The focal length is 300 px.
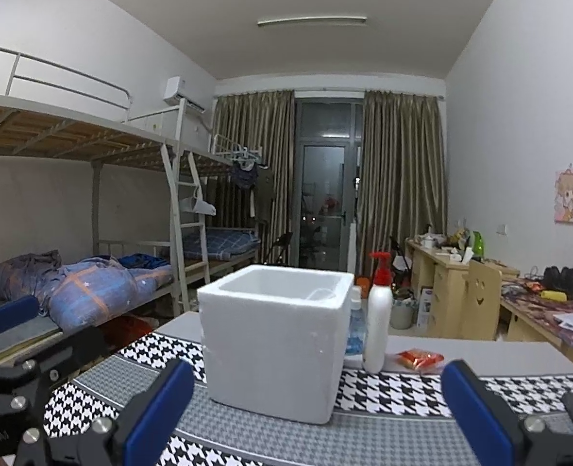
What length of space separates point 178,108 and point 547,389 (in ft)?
8.248

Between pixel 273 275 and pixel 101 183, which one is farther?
pixel 101 183

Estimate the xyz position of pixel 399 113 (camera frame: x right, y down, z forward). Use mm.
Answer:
(1493, -1691, 3655)

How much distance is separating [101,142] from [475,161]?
3.277m

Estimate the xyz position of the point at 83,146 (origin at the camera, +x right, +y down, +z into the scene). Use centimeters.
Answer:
(-141.9, -65.7, 166.7)

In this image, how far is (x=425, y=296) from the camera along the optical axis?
2444mm

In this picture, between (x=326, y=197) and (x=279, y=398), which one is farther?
(x=326, y=197)

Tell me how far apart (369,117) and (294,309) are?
3985 millimetres

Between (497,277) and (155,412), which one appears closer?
(155,412)

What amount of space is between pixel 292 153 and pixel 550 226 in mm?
3331

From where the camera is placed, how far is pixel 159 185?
3300 millimetres

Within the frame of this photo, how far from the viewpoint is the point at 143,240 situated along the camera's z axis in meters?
3.070

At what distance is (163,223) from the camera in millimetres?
3396

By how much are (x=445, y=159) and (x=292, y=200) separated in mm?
2217

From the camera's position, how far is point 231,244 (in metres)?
3.572

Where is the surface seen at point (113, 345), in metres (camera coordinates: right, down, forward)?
(-1.184, 0.696, 1.646)

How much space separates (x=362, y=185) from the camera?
150.60 inches

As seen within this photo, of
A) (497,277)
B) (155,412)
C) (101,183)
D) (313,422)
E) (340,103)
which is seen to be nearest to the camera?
(155,412)

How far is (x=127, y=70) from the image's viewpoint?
2490mm

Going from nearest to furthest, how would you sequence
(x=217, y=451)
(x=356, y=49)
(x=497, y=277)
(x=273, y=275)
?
(x=217, y=451) → (x=273, y=275) → (x=497, y=277) → (x=356, y=49)

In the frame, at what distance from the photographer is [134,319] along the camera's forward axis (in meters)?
1.808

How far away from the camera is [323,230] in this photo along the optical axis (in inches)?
164.66

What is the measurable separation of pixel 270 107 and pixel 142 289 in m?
3.283
